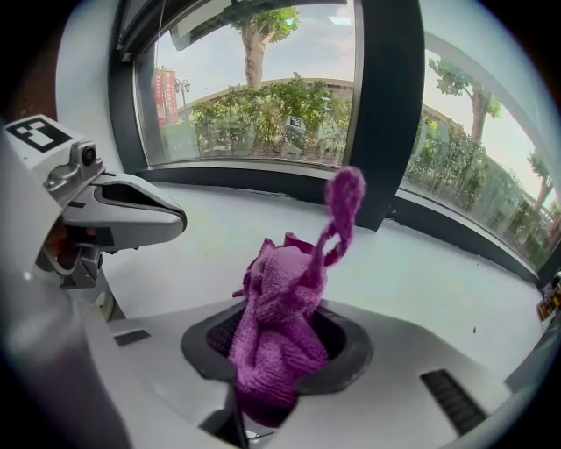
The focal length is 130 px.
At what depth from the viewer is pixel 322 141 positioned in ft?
0.815

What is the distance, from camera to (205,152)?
35.9 centimetres

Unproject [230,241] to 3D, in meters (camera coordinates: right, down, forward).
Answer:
(-0.067, 0.019, 0.174)

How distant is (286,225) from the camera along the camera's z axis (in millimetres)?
196

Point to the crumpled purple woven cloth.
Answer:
(281, 324)

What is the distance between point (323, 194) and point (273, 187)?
0.319ft

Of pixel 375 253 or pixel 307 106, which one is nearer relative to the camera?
pixel 375 253

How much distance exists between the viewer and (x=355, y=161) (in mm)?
143

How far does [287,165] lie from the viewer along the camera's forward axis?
274 millimetres

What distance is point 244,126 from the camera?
28.2 centimetres

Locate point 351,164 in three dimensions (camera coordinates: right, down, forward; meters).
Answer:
(0.091, -0.081, 0.147)

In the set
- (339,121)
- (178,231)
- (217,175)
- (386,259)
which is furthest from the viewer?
(217,175)

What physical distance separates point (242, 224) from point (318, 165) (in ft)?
0.691

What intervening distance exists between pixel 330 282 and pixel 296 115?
0.318m

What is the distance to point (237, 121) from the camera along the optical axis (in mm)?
279

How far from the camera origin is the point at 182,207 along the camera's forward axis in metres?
0.244

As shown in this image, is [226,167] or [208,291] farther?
[226,167]

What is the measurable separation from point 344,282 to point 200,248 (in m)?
0.185
